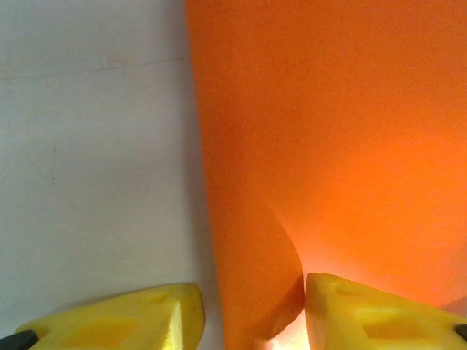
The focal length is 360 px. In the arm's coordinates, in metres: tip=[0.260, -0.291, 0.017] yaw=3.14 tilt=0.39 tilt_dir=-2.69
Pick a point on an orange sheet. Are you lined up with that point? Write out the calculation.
Orange sheet: pixel (351, 57)
Spot straight below the gripper: (243, 291)
Gap right in the picture ≈ 0.027 m
Gap up in the picture ≈ 0.058 m
Picture right, in the arm's axes = (cos(yaw), sin(yaw)) = (cos(3.14), sin(3.14)) = (-1.000, 0.002)
Picture up, in the arm's axes = (-sin(yaw), cos(yaw)) = (-0.002, -1.000)
Move = gap right × picture right + gap up × picture up = 0.027 × (-1.000, 0.002) + 0.058 × (-0.002, -1.000) = (-0.027, -0.058) m
Goal = tip + move = (0.260, -0.291) + (-0.027, -0.058) = (0.233, -0.349) m
Distance to move = √((-0.027)² + (-0.058)²) = 0.064 m
Lined up (within 0.02 m)? 0.064 ≥ 0.02, so no
